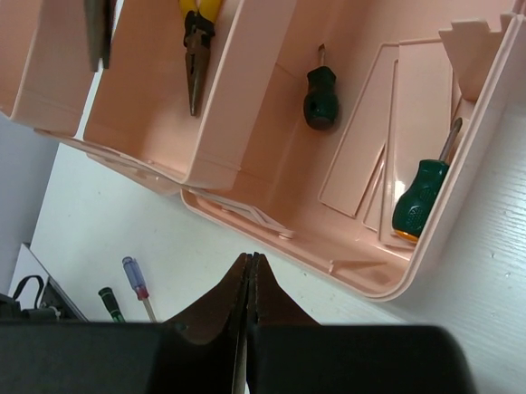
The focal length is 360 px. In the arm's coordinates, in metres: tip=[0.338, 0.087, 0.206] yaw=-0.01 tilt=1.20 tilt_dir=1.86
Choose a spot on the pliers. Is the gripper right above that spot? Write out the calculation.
Pliers: pixel (198, 20)
Going straight down, the gripper lands at: (350, 275)
Offset right in the image ≈ -0.101 m
Offset up in the image ≈ 0.207 m
Image right, in the arm's axes = (cos(yaw), sin(yaw)) = (cos(-0.01), sin(-0.01)) = (1.000, -0.010)
Image up, in the arm's axes = (-sin(yaw), cos(yaw)) = (0.010, 1.000)
Move = offset right * image right + offset up * image up = -0.101 * (1.000, -0.010) + 0.207 * (0.010, 1.000) = (-0.099, 0.208) m
Target = tip + move = (0.338, 0.087) + (-0.099, 0.208) = (0.239, 0.295) m
Length of the move = sqrt((-0.099)^2 + 0.208^2) = 0.230 m
Lined up (within 0.02 m)? 0.230 >= 0.02, so no
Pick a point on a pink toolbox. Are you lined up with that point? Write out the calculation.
Pink toolbox: pixel (417, 65)
Going straight down, the gripper lands at: (350, 275)
Offset right in the image ≈ 0.037 m
Offset up in the image ≈ 0.172 m
Image right, in the arm's axes = (cos(yaw), sin(yaw)) = (cos(-0.01), sin(-0.01)) = (1.000, -0.010)
Image up, in the arm's axes = (-sin(yaw), cos(yaw)) = (0.010, 1.000)
Move = offset right * image right + offset up * image up = 0.037 * (1.000, -0.010) + 0.172 * (0.010, 1.000) = (0.039, 0.172) m
Target = tip + move = (0.338, 0.087) + (0.039, 0.172) = (0.377, 0.259) m
Length of the move = sqrt(0.039^2 + 0.172^2) = 0.176 m
Lined up (within 0.02 m)? 0.176 >= 0.02, so no
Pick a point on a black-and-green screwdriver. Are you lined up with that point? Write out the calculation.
Black-and-green screwdriver: pixel (320, 101)
Going straight down, the gripper lands at: (350, 275)
Offset right in the image ≈ -0.050 m
Offset up in the image ≈ 0.167 m
Image right, in the arm's axes = (cos(yaw), sin(yaw)) = (cos(-0.01), sin(-0.01)) = (1.000, -0.010)
Image up, in the arm's axes = (-sin(yaw), cos(yaw)) = (0.010, 1.000)
Move = offset right * image right + offset up * image up = -0.050 * (1.000, -0.010) + 0.167 * (0.010, 1.000) = (-0.048, 0.168) m
Target = tip + move = (0.338, 0.087) + (-0.048, 0.168) = (0.290, 0.255) m
Length of the move = sqrt((-0.048)^2 + 0.168^2) = 0.175 m
Lined up (within 0.02 m)? 0.175 >= 0.02, so no
